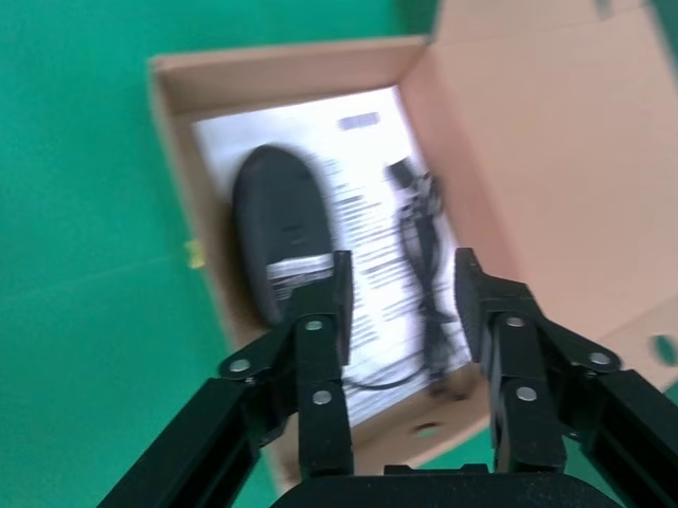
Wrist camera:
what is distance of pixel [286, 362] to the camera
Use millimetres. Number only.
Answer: 122
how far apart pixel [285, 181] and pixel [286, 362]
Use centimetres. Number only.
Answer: 15.7
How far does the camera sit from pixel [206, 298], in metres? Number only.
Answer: 0.278
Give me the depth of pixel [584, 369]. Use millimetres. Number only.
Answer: 105
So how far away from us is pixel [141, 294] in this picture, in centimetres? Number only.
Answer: 26.6
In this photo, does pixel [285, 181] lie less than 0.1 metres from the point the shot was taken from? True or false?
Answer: false
